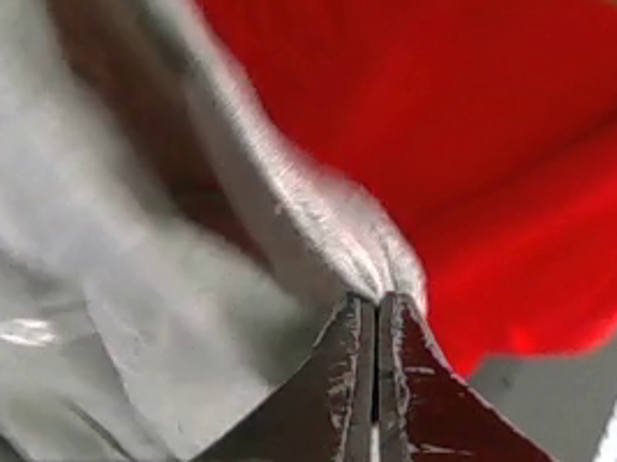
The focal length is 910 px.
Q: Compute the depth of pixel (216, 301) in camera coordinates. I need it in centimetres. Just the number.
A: 16.2
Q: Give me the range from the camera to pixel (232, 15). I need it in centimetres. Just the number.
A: 27.9
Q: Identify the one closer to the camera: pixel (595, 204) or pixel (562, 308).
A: pixel (595, 204)
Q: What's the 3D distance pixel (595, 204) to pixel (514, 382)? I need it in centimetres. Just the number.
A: 20.3
